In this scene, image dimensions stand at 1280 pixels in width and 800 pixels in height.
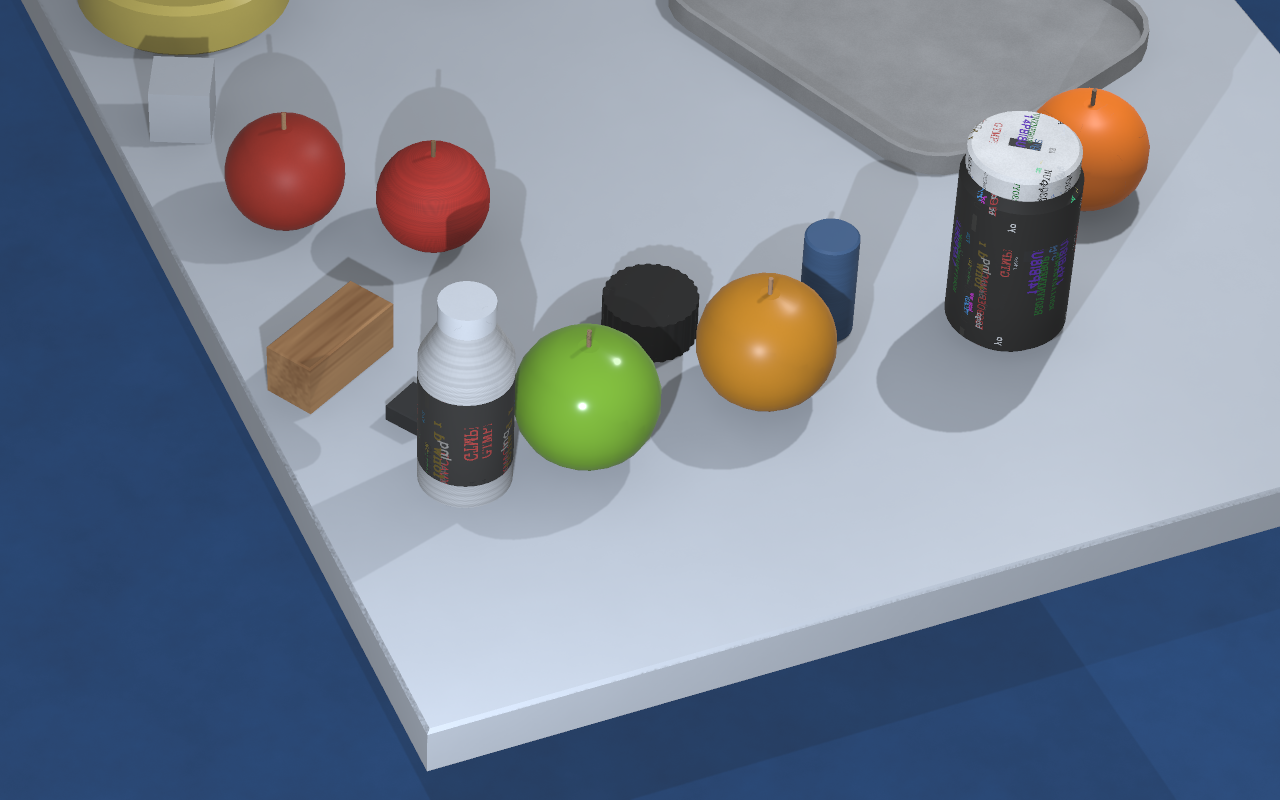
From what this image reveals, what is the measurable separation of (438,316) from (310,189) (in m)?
0.209

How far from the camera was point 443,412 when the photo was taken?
2254mm

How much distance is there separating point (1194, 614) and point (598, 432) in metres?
1.159

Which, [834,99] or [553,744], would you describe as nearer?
[834,99]

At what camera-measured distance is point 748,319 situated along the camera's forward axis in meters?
2.315

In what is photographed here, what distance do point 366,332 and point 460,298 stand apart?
130mm

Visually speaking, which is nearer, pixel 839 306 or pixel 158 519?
pixel 839 306

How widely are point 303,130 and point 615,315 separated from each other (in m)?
0.203

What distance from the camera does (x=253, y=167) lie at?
2.412 metres

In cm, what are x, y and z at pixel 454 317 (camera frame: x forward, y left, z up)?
(222.4, 9.2, 4.1)

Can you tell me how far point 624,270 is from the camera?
239.8 cm

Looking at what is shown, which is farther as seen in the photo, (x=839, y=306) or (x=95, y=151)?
(x=95, y=151)

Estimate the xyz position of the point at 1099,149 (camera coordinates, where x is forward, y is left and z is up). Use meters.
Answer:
(2.443, -0.250, 0.136)

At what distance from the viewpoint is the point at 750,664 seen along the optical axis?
7.369 feet

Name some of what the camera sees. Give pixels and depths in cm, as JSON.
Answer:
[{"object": "jar", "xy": [1014, 231], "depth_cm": 233.5}]

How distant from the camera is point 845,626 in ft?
7.405

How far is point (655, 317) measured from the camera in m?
2.371

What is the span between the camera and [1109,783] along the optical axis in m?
3.212
